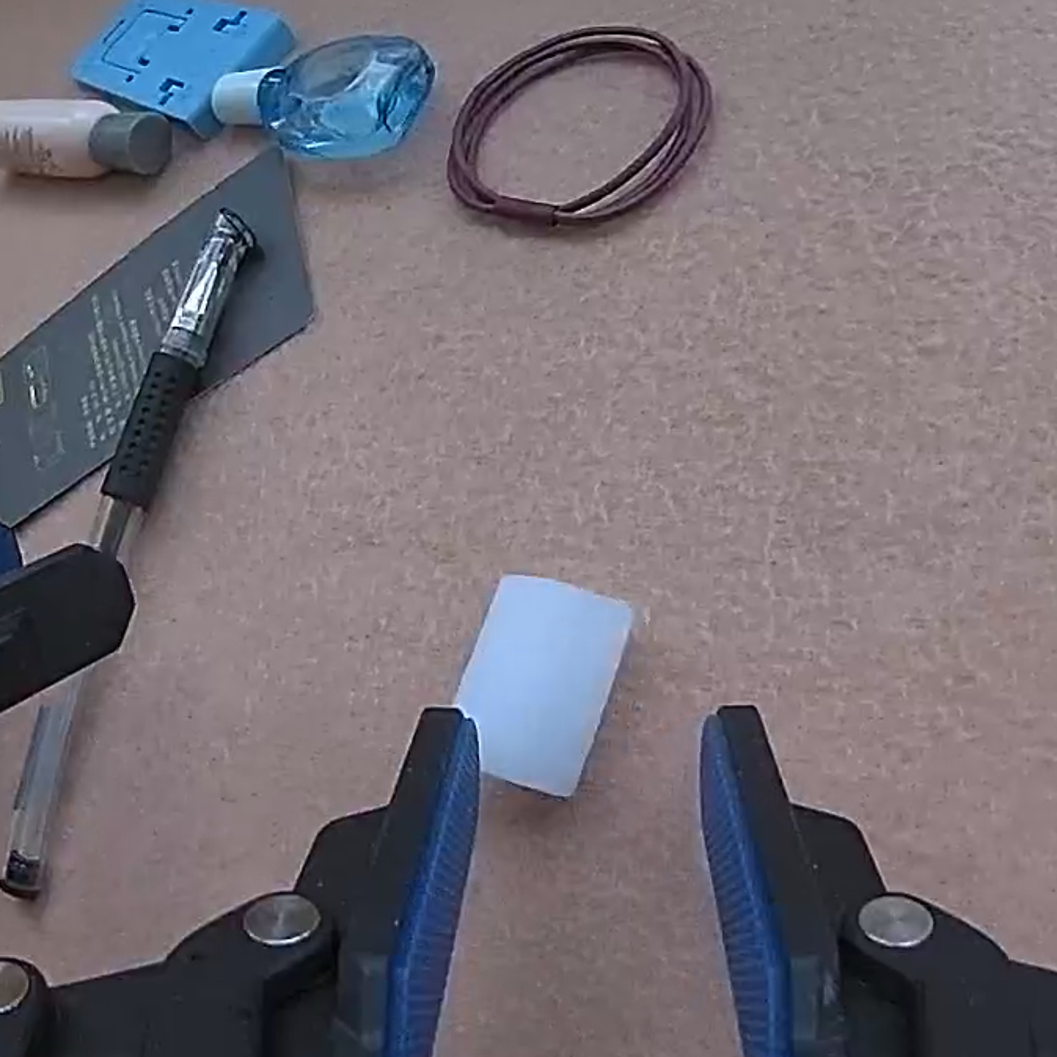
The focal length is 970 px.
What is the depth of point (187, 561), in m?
0.175
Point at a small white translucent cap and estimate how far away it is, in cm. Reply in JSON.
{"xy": [542, 669], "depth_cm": 14.1}
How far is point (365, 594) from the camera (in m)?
0.163
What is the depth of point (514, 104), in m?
0.192
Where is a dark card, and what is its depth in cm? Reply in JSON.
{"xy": [52, 399], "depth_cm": 19.9}
